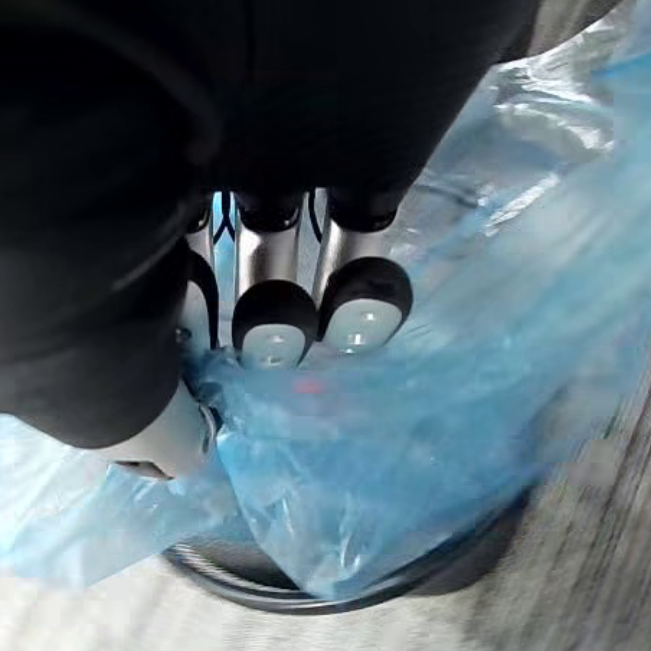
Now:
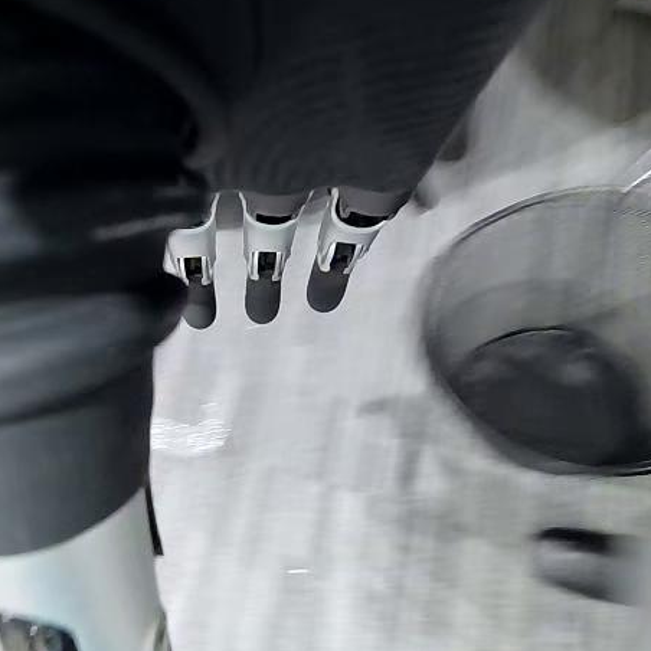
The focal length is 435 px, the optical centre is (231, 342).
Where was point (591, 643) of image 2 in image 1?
out of view
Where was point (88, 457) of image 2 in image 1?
on the gripper
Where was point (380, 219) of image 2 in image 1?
on the gripper
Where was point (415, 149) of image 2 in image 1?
on the gripper
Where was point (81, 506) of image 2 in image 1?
on the gripper
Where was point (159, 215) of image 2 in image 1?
on the gripper
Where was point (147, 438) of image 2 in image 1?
on the gripper
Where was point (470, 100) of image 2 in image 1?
on the gripper
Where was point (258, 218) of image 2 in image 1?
on the gripper
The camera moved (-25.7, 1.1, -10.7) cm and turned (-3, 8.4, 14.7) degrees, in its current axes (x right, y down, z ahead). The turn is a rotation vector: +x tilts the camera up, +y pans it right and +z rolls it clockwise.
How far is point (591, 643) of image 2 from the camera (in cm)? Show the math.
Match in image 1: out of view, so can't triangulate
Depth ~ 44.0 cm
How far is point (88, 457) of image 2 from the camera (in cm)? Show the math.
Match in image 1: it moves with the camera, so can't triangulate
Depth ~ 6.0 cm
